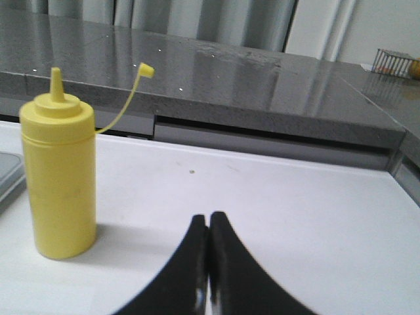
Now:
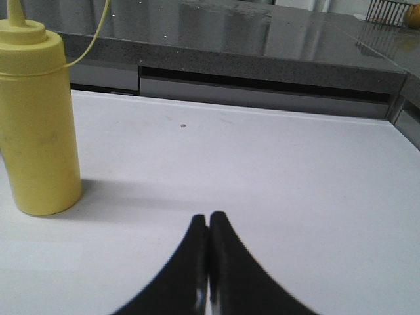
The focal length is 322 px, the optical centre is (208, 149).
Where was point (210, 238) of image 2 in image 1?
on the gripper
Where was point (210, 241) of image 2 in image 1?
on the gripper
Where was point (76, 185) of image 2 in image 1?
[92, 231]
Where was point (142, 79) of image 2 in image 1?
[156, 125]
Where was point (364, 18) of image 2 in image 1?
[370, 68]
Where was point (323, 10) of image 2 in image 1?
[331, 59]
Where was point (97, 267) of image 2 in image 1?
[106, 312]
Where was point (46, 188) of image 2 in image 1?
[66, 235]
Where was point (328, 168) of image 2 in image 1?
[327, 221]
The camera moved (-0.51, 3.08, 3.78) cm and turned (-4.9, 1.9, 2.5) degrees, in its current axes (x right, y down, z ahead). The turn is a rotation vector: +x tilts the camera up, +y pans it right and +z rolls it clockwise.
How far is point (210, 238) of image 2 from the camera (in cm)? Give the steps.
Match in image 1: it moves with the camera, so can't triangulate
Estimated depth ≈ 9.3 cm
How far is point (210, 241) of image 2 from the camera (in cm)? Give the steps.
Match in image 1: it moves with the camera, so can't triangulate
Estimated depth ≈ 9.2 cm
